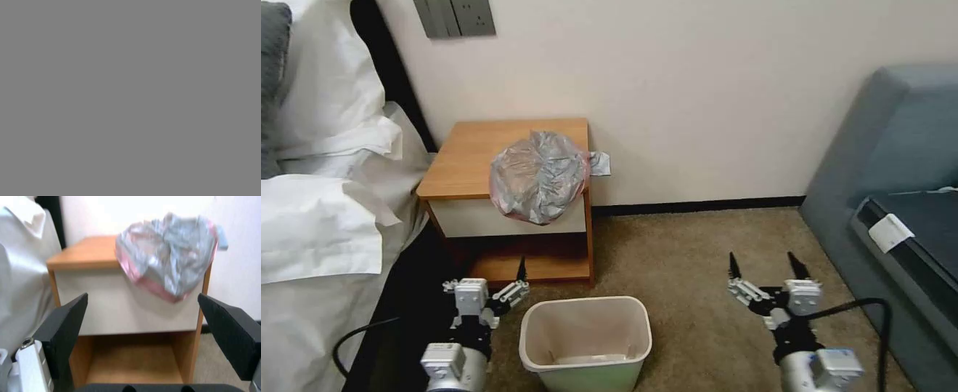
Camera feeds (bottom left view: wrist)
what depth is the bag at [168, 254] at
approximately 10.3 inches

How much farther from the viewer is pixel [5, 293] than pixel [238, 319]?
approximately 7.1 inches

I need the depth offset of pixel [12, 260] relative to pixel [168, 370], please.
approximately -9.5 inches

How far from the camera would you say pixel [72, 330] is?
approximately 3.8 inches

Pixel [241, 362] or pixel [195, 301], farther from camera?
pixel [195, 301]

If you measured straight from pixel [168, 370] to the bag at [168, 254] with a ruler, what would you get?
approximately 15.9 inches

